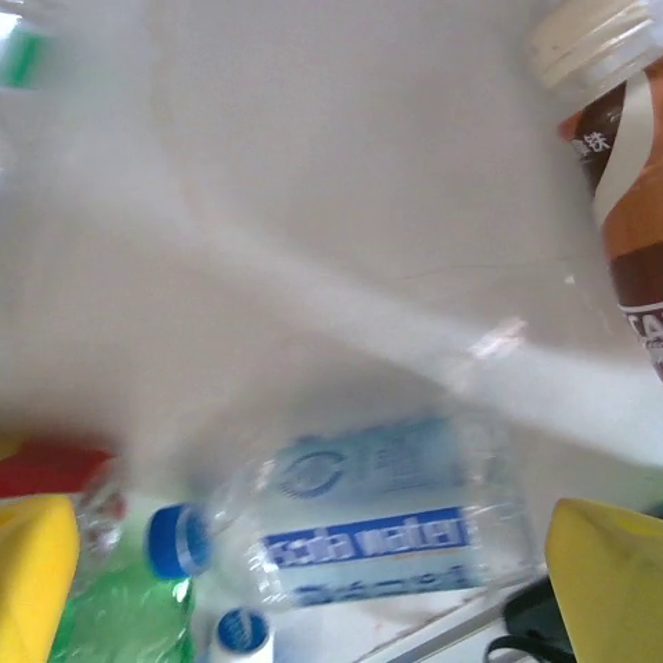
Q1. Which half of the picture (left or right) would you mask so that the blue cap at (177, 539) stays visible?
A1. right

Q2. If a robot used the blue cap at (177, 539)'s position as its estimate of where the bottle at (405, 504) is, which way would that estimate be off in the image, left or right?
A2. left

